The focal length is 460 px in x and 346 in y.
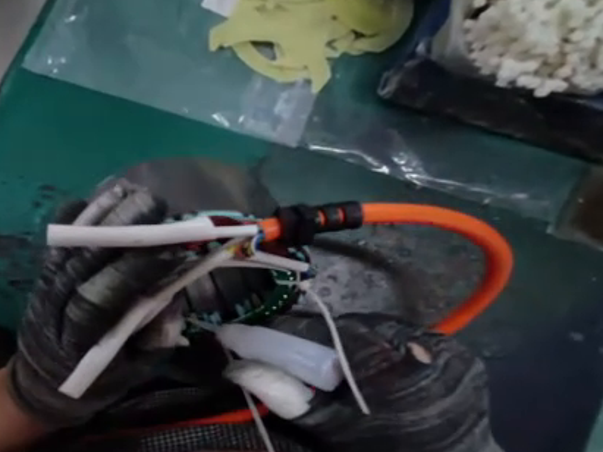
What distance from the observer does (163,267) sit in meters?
0.17

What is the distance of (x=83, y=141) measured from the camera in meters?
0.31

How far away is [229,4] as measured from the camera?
14.15 inches

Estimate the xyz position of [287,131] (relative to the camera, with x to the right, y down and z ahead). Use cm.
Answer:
(-1.3, -8.5, 34.5)

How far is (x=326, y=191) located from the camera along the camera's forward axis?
0.35m

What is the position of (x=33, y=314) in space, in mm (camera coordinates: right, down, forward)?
(-118, 51, 180)

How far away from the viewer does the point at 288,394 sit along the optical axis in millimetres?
201

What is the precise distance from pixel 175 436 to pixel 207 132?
281 mm

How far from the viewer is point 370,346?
199 millimetres

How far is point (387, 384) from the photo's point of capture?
18.9 cm

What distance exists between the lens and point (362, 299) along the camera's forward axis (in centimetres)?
34.0

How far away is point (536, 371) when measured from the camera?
0.36 m

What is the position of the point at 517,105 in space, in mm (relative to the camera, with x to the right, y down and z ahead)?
(130, -97, 353)
